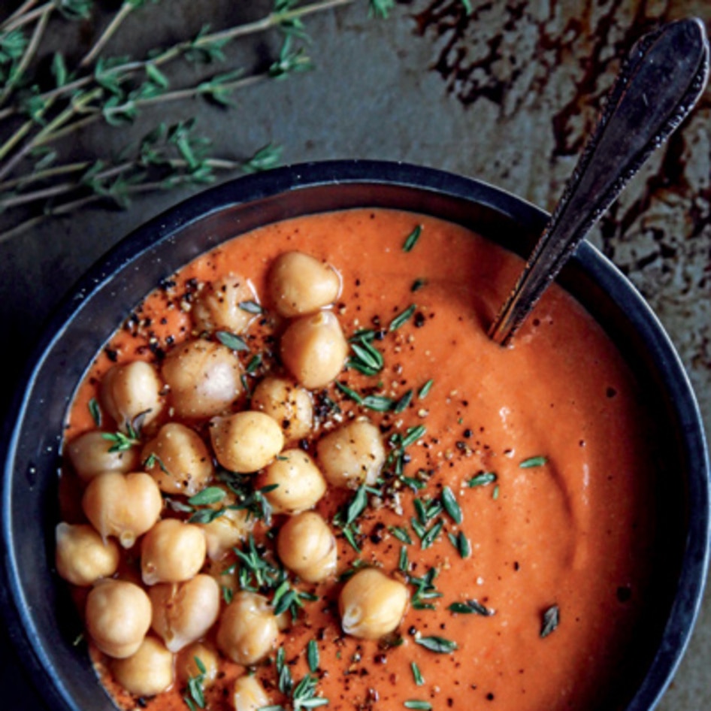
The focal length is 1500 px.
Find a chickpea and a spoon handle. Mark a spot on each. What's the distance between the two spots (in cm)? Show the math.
Chickpea: at (122, 505), depth ≈ 24.5 cm
Spoon handle: at (615, 151), depth ≈ 21.3 cm
Gap across the image ≈ 9.2 cm
Depth gap = 24.5 − 21.3 = 3.2 cm
Total distance = √(gap across the image² + depth gap²) = √(9.2² + 3.2²) = 9.7 cm
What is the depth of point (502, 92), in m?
0.28
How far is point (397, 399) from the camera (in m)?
0.25
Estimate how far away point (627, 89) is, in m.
0.20
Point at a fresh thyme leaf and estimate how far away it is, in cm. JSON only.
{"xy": [437, 644], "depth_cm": 24.6}
